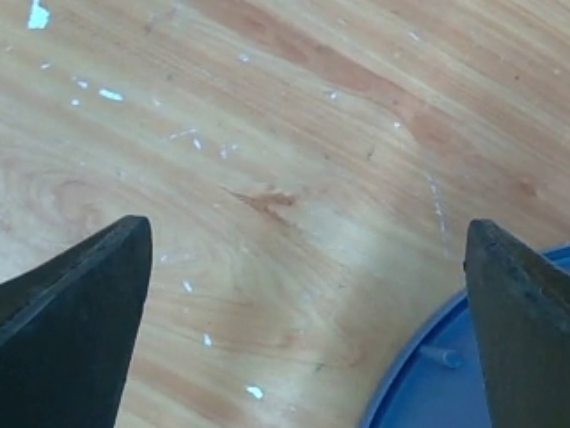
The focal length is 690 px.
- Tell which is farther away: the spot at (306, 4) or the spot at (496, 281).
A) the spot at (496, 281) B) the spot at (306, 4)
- B)
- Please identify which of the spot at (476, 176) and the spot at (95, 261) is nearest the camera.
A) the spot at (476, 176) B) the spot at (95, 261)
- B)
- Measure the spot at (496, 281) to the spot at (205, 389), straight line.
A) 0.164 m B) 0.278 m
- A)
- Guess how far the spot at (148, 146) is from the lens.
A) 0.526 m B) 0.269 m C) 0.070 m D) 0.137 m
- B)
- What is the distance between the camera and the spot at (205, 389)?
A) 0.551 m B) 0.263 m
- B)
